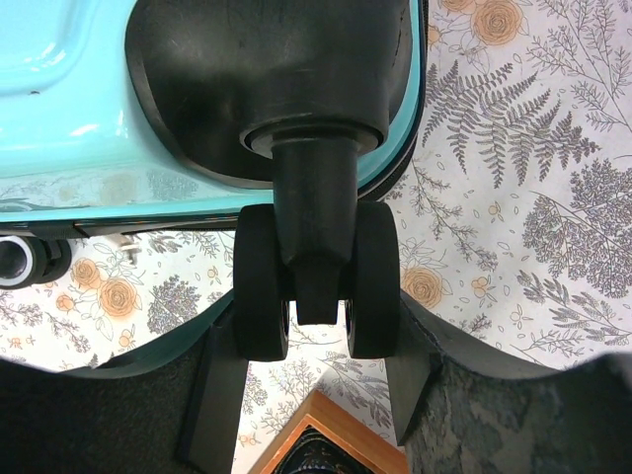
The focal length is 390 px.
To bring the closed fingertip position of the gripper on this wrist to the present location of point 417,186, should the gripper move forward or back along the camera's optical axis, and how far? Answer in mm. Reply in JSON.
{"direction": "forward", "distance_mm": 189}

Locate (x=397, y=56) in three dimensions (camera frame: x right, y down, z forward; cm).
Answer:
(2.4, -5.7, 11.8)

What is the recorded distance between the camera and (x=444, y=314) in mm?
341

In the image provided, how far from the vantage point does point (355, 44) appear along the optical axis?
0.339 ft

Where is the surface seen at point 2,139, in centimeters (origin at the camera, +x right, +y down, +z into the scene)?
(-8.9, -2.8, 10.7)

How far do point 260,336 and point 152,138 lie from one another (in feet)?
0.214

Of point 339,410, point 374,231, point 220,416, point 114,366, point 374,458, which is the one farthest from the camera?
point 339,410

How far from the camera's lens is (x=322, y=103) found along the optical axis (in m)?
0.102

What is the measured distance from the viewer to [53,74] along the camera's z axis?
103 mm

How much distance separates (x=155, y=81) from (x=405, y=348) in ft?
0.323

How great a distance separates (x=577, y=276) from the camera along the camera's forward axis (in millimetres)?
327

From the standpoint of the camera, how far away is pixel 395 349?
0.120 metres

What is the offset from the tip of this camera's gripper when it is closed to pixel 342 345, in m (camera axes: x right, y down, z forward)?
(0.021, 0.076, 0.204)

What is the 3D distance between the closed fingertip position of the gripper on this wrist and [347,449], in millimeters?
220

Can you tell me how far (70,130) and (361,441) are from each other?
1.032 ft

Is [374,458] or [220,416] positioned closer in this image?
[220,416]

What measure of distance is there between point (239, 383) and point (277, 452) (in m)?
0.233

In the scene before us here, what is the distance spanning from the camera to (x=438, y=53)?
331mm

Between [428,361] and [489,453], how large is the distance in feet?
0.080

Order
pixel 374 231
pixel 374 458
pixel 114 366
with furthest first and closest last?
pixel 374 458, pixel 374 231, pixel 114 366

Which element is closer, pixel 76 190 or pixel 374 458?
pixel 76 190

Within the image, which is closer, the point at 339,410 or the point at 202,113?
the point at 202,113

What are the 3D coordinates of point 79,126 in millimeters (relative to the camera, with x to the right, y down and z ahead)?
(-65, -31, 103)

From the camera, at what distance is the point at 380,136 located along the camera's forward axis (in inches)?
4.49

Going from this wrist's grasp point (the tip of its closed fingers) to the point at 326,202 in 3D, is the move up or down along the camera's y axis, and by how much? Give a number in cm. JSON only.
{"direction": "up", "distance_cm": 3.0}

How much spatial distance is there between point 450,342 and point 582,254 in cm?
30.7

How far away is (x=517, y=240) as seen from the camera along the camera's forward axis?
1.086 feet
